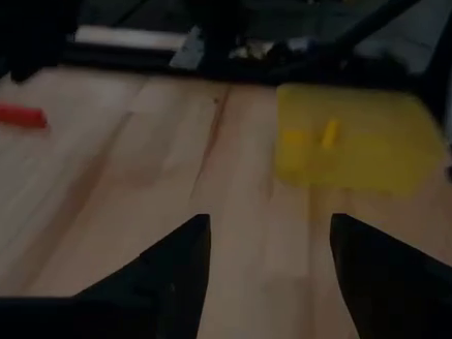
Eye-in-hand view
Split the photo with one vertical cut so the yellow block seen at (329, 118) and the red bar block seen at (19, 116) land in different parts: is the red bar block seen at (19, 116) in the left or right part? Left.
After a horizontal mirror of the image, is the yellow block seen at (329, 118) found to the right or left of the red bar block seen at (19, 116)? Left.
